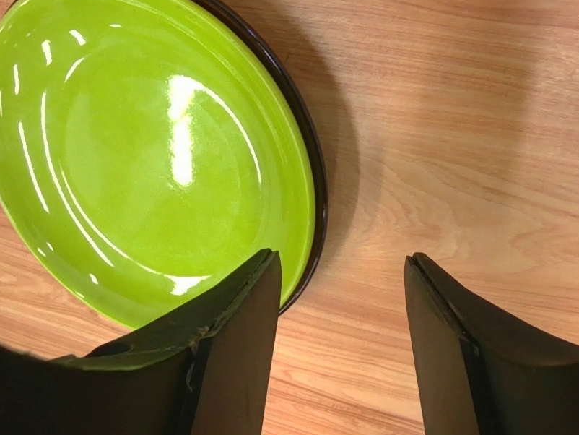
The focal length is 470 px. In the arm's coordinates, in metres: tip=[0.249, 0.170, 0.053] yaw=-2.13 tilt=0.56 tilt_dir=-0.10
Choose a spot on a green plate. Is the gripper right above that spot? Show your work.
Green plate: pixel (146, 154)
Going straight down, the gripper lands at: (368, 211)
Gap right in the image: about -0.094 m
Gap up in the image: about 0.020 m
Image right, in the arm's axes = (cos(yaw), sin(yaw)) = (cos(-2.13), sin(-2.13)) = (-0.531, -0.848)
Image up, in the arm's axes = (-sin(yaw), cos(yaw)) = (0.848, -0.531)
Move = gap right * image right + gap up * image up = -0.094 * (-0.531, -0.848) + 0.020 * (0.848, -0.531) = (0.067, 0.069) m
Goal = tip + move = (0.249, 0.170) + (0.067, 0.069) = (0.316, 0.239) m
Length of the move = sqrt(0.067^2 + 0.069^2) = 0.096 m
Lined up (within 0.02 m)? 0.096 >= 0.02, so no
